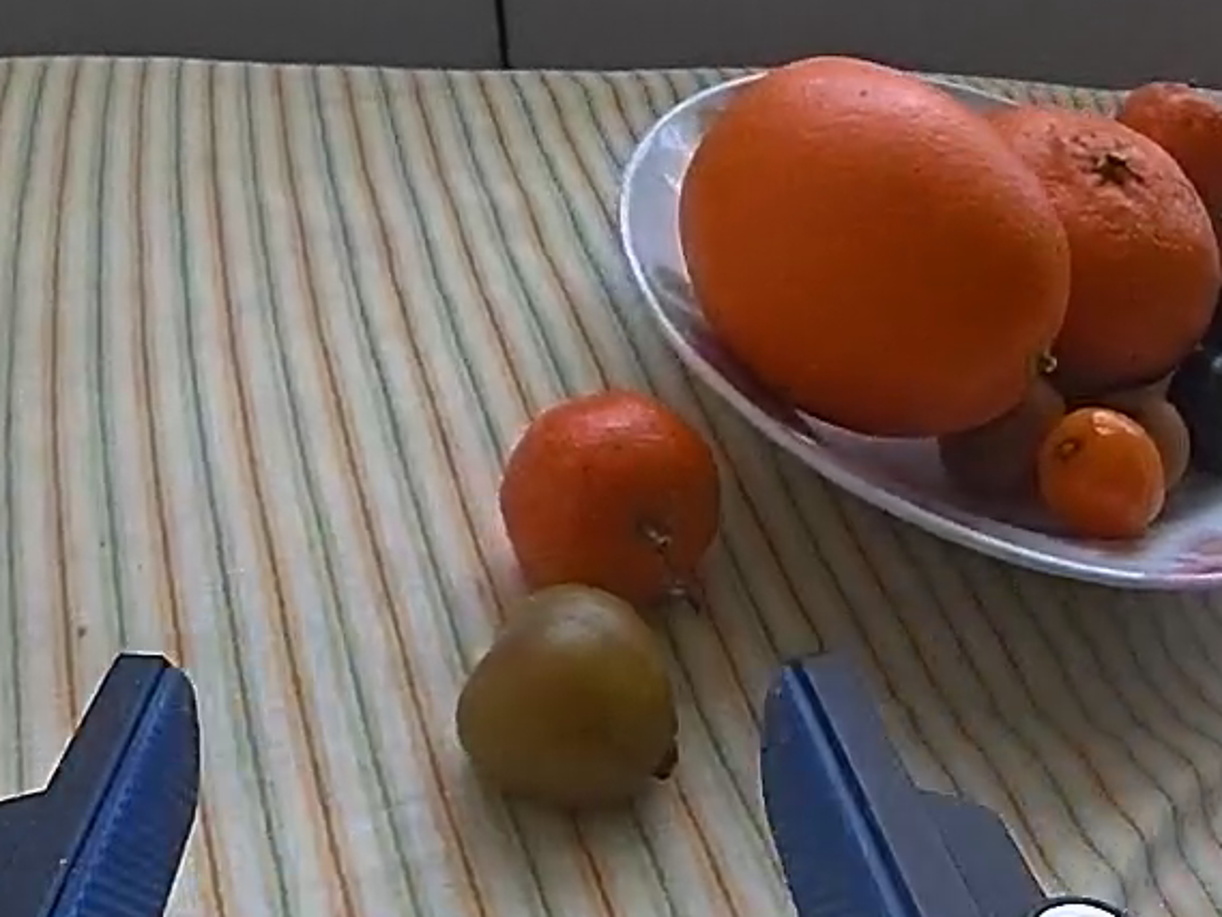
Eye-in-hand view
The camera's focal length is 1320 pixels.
Ignoring how they appear in the image, which is smaller: the green-yellow fruit at (x=572, y=694) or the tangerine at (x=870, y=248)? Answer: The green-yellow fruit
Quick one: in the image, is the green-yellow fruit at (x=572, y=694) down or up from the tangerine? Answer: Down
Getting the green-yellow fruit at (x=572, y=694) to the tangerine means moving it which way on screen, right or left? Answer: Right
